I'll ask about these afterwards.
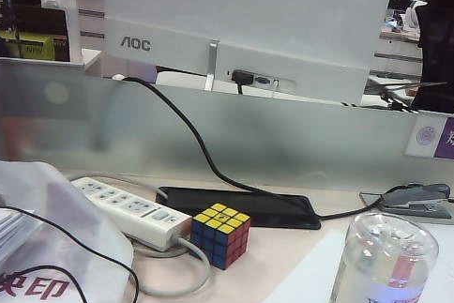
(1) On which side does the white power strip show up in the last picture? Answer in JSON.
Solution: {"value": "left"}
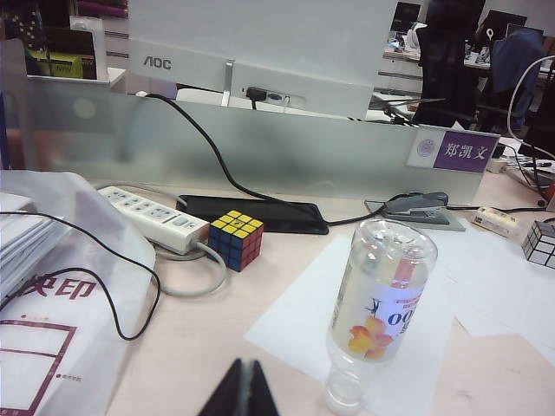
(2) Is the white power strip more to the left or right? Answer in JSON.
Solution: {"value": "left"}
